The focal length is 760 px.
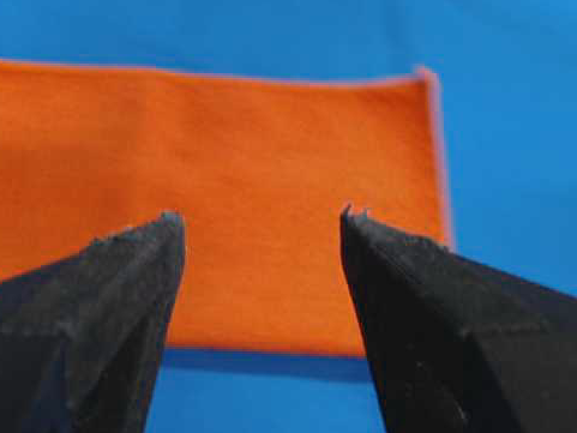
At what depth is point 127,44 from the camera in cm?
42.1

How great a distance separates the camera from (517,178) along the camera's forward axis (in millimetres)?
410

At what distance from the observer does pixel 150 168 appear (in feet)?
1.25

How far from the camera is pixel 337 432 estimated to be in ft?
1.11

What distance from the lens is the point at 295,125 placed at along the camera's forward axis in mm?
403

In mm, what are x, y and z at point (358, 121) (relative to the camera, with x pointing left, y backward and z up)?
(-37, -410, 51)

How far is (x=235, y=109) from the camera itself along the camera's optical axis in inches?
15.90

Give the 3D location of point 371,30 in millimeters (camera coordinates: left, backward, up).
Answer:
(-48, -446, 108)

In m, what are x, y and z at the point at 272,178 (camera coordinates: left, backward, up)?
(0.008, -0.384, 0.019)

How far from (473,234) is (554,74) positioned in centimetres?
12.1

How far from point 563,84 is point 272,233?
199mm

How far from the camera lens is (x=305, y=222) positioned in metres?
0.37

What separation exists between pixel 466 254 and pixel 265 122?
0.12 meters

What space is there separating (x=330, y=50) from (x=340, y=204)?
103 millimetres

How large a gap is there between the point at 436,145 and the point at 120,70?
0.17 m

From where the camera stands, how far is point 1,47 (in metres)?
0.41

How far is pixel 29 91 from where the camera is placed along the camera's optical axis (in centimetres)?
39.8

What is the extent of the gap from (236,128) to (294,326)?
0.11 meters
